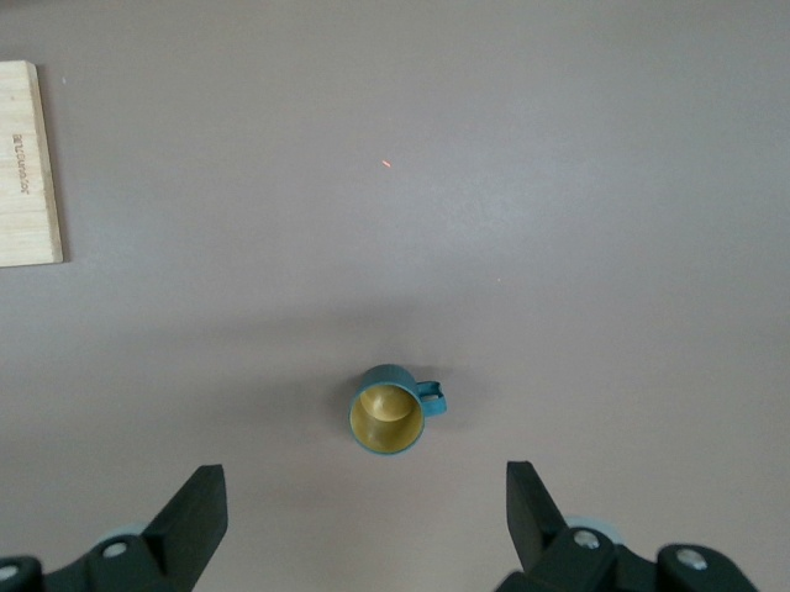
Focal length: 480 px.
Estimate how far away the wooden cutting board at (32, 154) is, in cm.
57.3
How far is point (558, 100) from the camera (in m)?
0.562
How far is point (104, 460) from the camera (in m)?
0.619
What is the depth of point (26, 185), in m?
0.575
